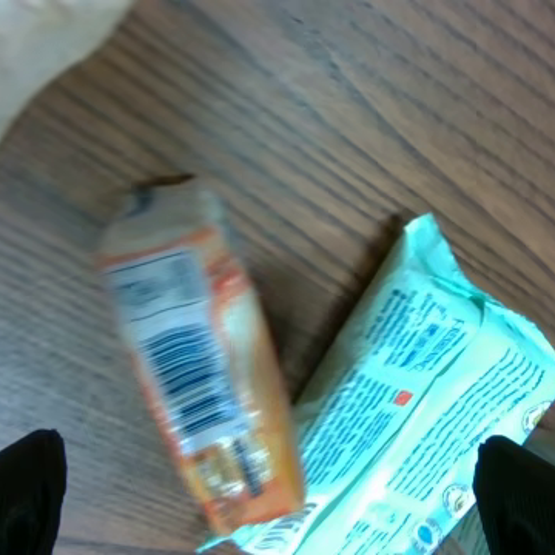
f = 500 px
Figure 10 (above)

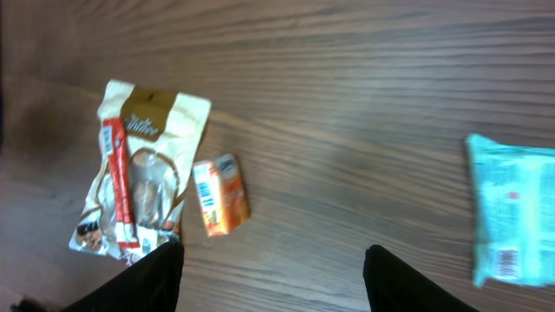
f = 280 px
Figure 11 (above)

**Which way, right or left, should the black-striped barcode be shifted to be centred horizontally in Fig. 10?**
Right.

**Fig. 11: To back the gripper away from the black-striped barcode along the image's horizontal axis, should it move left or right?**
Left.

